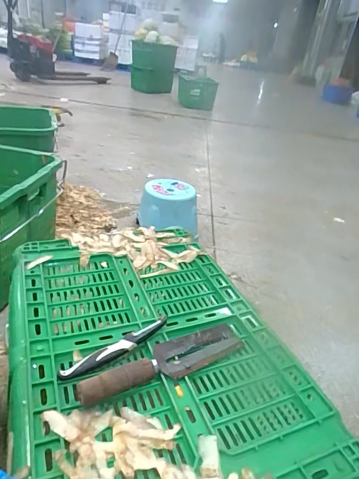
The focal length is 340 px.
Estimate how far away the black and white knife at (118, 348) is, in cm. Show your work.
Edge pixels: (58, 380), (167, 320)
Actual size parallel to the image plane ≈ 17.8 cm
Apparent size = √((167 - 58)² + (380 - 320)²) = 124 px
Distance = focal length × actual size / apparent size = 340 × 17.8 / 124 = 48.8 cm
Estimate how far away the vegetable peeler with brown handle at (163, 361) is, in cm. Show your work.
Edge pixels: (76, 390), (239, 338)
Actual size parallel to the image plane ≈ 24.2 cm
Apparent size = √((239 - 76)² + (390 - 338)²) = 171 px
Distance = focal length × actual size / apparent size = 340 × 24.2 / 171 = 48.1 cm
